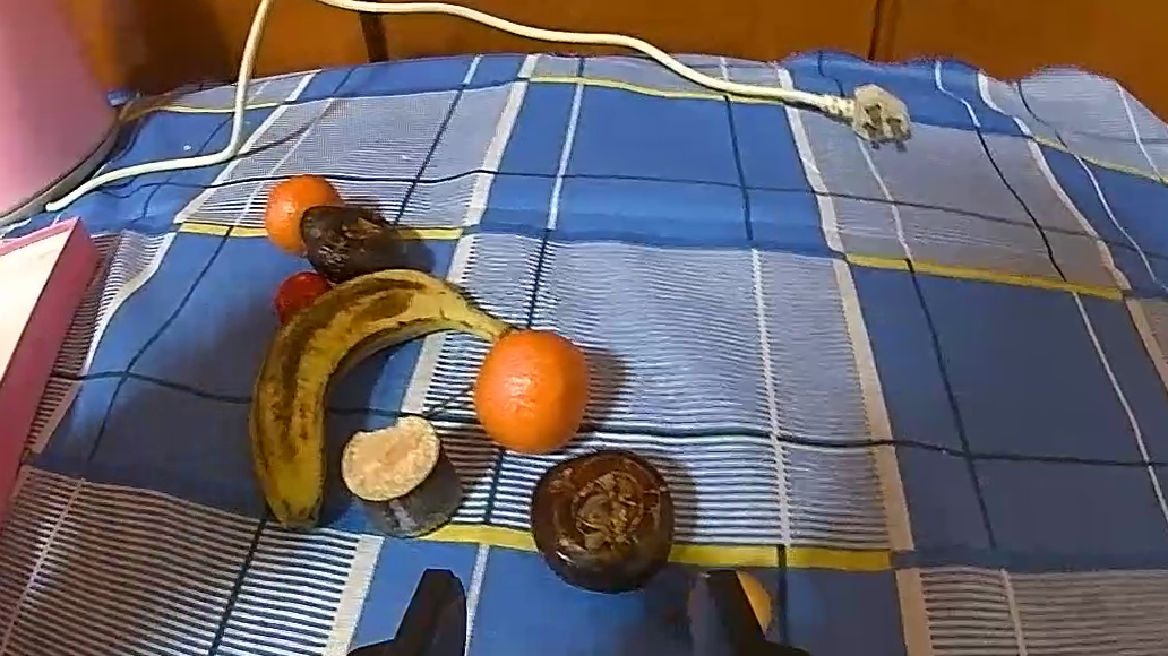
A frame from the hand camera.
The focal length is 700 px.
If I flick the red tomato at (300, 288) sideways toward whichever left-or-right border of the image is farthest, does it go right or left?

right

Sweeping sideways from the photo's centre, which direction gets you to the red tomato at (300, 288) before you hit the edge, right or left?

left

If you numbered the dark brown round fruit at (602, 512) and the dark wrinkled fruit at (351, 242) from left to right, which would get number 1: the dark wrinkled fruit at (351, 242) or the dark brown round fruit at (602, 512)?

the dark wrinkled fruit

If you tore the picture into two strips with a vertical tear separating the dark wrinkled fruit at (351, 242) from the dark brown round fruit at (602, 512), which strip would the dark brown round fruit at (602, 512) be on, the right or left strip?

right

